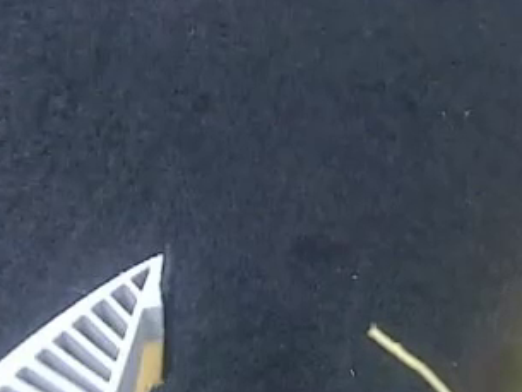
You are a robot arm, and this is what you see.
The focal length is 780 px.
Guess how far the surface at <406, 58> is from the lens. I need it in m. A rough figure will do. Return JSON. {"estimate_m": 0.24}
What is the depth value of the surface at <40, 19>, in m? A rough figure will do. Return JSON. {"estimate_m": 0.23}
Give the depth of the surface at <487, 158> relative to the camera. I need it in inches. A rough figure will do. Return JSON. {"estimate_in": 9}
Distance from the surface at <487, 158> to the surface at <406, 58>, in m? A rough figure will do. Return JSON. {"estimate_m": 0.04}
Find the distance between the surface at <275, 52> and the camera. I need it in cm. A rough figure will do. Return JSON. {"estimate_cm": 24}
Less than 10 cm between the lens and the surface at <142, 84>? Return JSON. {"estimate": false}
